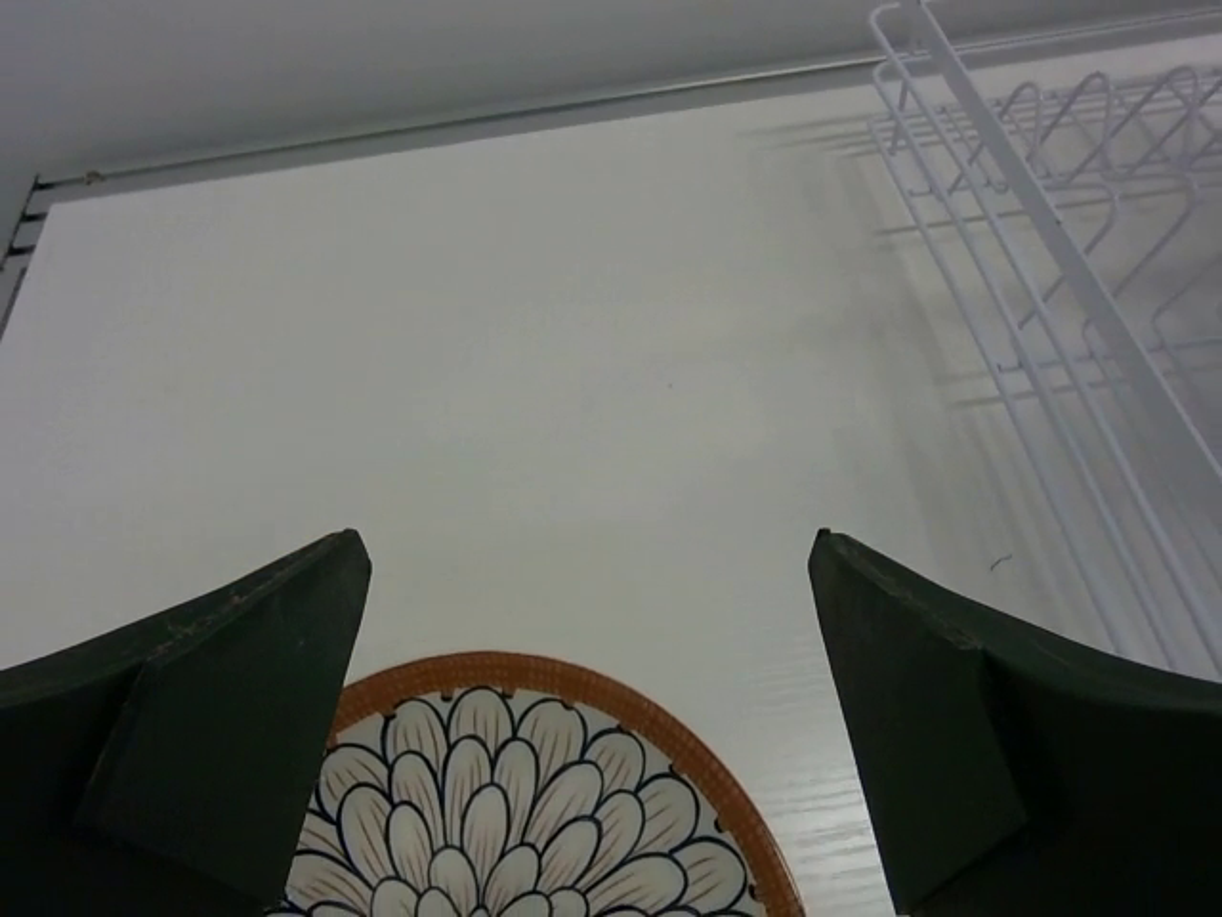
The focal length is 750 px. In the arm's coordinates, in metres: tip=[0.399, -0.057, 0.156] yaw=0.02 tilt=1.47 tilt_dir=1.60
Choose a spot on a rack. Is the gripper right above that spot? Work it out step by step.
Rack: pixel (1117, 176)
Going straight down, the gripper lands at: (621, 708)
Error right in the image ≈ 0.266 m
Error up in the image ≈ 0.274 m
Image right, in the arm's axes = (cos(yaw), sin(yaw)) = (cos(0.02), sin(0.02)) = (1.000, 0.020)
Image up, in the arm's axes = (-sin(yaw), cos(yaw)) = (-0.020, 1.000)
Move = error right · image right + error up · image up = 0.266 · (1.000, 0.020) + 0.274 · (-0.020, 1.000) = (0.261, 0.279) m
Target = tip + move = (0.399, -0.057) + (0.261, 0.279) = (0.660, 0.222) m
Distance to move = √(0.261² + 0.279²) = 0.382 m
Lined up (within 0.02 m)? 0.382 ≥ 0.02, so no
